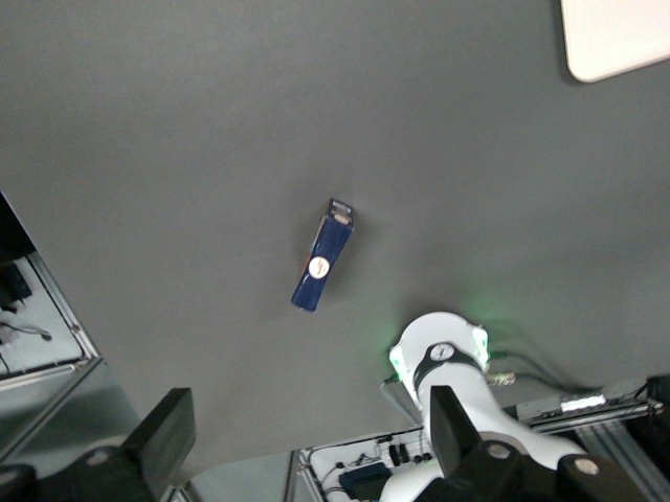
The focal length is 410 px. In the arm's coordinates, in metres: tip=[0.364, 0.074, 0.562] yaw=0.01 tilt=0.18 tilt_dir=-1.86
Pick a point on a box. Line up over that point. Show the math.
Box: pixel (322, 257)
Where the gripper would land: (346, 177)
Gap right in the picture ~ -0.032 m
Gap up in the picture ~ -0.102 m
Picture right, in the arm's axes = (cos(yaw), sin(yaw)) = (cos(0.01), sin(0.01)) = (1.000, 0.010)
Picture up, in the arm's axes = (-sin(yaw), cos(yaw)) = (-0.010, 1.000)
Move = gap right * picture right + gap up * picture up = -0.032 * (1.000, 0.010) + (-0.102) * (-0.010, 1.000) = (-0.031, -0.102) m
New position = tip + move = (0.364, 0.074) + (-0.031, -0.102) = (0.333, -0.028) m
Distance to move = sqrt((-0.031)**2 + (-0.102)**2) = 0.107 m
Lined up already (within 0.02 m)? 0.107 >= 0.02, so no
